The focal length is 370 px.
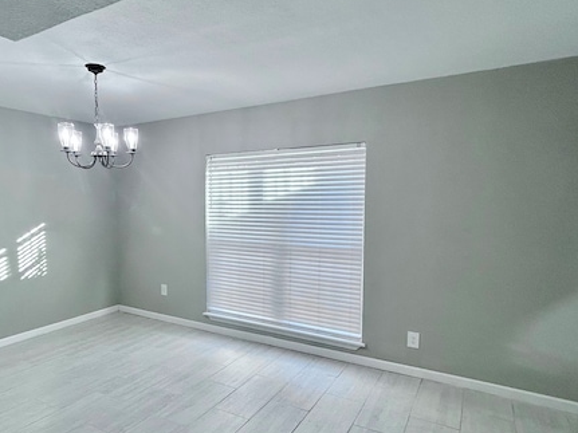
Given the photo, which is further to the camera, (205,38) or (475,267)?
(475,267)

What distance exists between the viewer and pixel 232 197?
3.77 metres

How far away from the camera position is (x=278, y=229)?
356 centimetres

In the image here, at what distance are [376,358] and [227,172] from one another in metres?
2.26

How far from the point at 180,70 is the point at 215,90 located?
52 centimetres

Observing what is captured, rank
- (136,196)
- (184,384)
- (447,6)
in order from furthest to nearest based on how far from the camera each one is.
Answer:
(136,196) > (184,384) > (447,6)

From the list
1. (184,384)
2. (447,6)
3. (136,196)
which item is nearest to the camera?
(447,6)

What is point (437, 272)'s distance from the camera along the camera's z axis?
2.98m

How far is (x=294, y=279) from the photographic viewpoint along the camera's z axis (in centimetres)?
351

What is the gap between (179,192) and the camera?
404 centimetres

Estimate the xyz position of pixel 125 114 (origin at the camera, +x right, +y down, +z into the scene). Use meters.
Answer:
(-1.78, -1.09, 3.85)

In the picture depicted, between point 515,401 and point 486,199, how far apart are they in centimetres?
145

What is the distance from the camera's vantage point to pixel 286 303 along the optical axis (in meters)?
3.54

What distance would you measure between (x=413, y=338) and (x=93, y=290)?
3.55 m

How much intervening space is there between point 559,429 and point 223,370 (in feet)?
7.52

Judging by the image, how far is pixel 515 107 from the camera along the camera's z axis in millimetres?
2767

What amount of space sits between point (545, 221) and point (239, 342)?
2.71 metres

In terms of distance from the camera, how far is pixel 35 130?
3.57 meters

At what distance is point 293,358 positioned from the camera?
3314 mm

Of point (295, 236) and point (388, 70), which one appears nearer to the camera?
point (388, 70)

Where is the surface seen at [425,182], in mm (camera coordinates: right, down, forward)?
(1032, -247, 3016)

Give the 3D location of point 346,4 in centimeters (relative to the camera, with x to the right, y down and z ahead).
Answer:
(26, -101, 187)

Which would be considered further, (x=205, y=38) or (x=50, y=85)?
(x=50, y=85)
